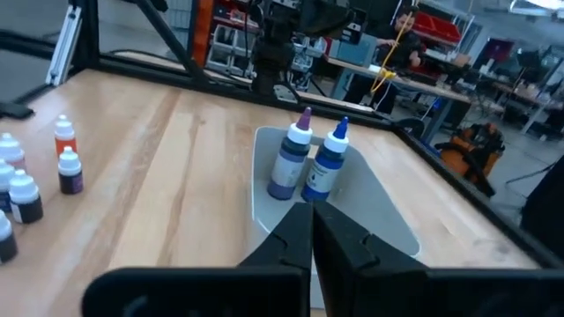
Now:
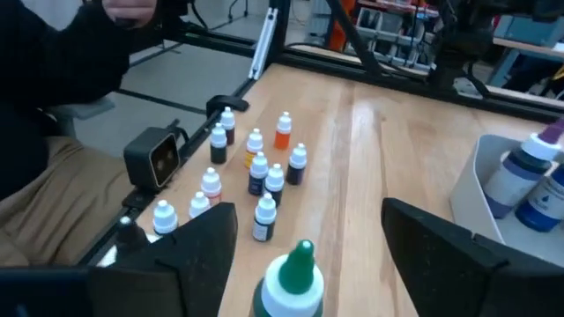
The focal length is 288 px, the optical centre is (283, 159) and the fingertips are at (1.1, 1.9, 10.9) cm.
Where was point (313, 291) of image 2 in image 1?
out of view
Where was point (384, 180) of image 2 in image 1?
[185, 179]
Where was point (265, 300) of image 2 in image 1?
out of view
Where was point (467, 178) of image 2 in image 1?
[250, 166]
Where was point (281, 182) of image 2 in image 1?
[34, 192]
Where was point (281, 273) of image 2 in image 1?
out of view
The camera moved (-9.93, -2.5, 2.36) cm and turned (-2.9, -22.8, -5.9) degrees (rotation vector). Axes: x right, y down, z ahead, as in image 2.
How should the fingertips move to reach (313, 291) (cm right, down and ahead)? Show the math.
Match in image 1: out of view, so can't triangulate
Estimated depth ≈ 12.4 cm
Right of the camera = (x − centre x) × depth / focal length = (313 − 283) × 12.4 / 288 = 1.3 cm
Down from the camera = (y − centre y) × depth / focal length = (291 − 159) × 12.4 / 288 = 5.7 cm
Offset = (right, down, depth) − fingertips = (1.3, 5.7, 12.4) − (1.1, 1.9, 10.9) = (0.2, 3.8, 1.5) cm
If I closed now, would that point be between the fingertips? no
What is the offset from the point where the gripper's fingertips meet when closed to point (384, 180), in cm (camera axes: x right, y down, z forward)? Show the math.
Match in image 1: (185, 179)
Lens distortion: small
Without the rotation = (185, 179) rotated by (2.9, 22.8, 5.9) degrees = (302, 160)
Parallax in x = 302 − 384 = -82 px
Pixels from centre = 302 − 283 = 19 px
Depth = (focal length × move right − pixels from centre × move ahead) / parallax = (288 × (-9.93) − 19 × 2.36) / (-82) = (-2859.84 − 44.84) / (-82) = -2904.68 / (-82) = 35.4 cm
Right of the camera ≈ 12.6 cm
Down from the camera ≈ 2.6 cm
Offset = (right, down, depth) − fingertips = (12.6, 2.6, 35.4) − (1.1, 1.9, 10.9) = (11.5, 0.7, 24.5) cm
If I closed now, would that point be between the fingertips? no
